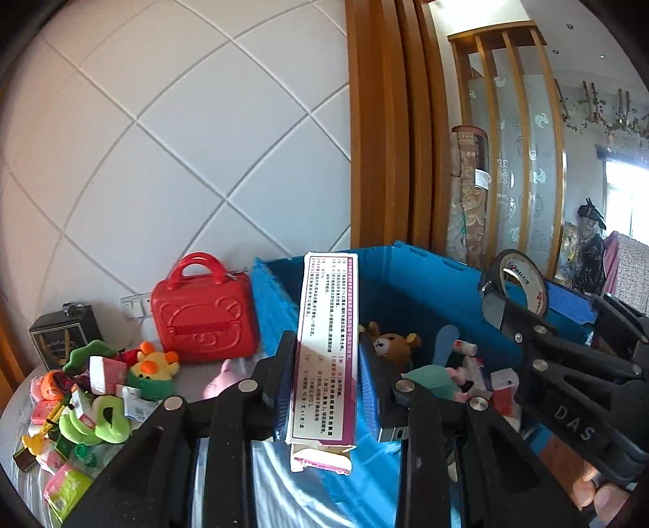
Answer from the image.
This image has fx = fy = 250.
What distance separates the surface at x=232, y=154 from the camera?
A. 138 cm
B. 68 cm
B
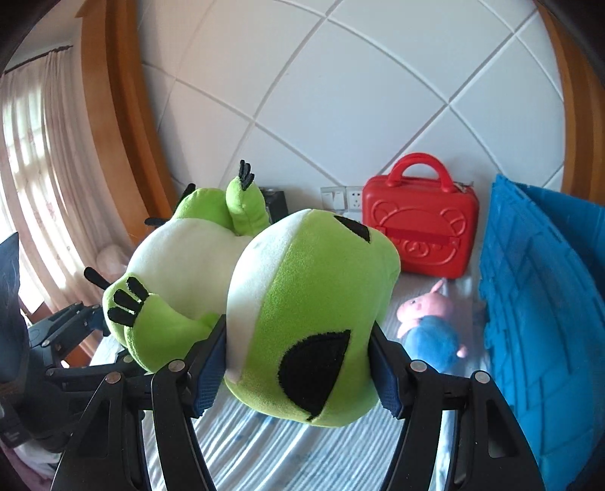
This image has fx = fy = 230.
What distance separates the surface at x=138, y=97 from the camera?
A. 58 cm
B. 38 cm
A
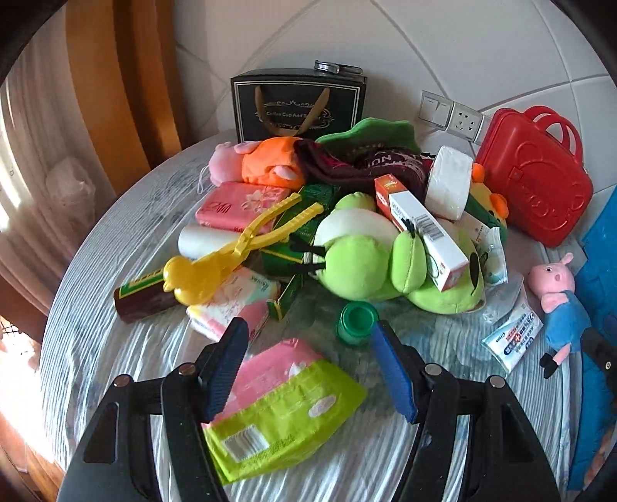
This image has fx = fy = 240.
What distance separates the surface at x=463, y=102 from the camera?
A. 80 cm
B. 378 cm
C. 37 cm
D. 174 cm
C
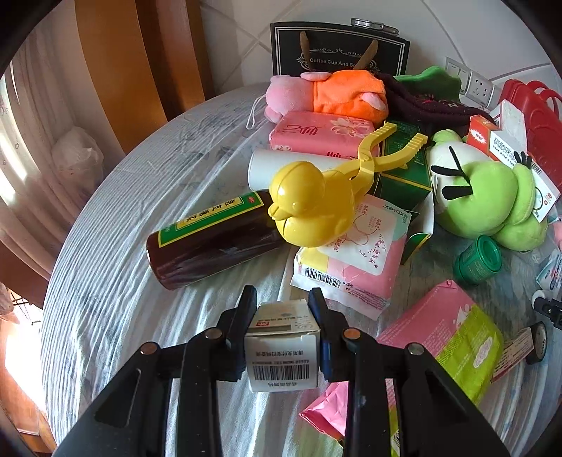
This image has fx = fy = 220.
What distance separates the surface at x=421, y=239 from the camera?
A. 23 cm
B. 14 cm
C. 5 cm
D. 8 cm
B
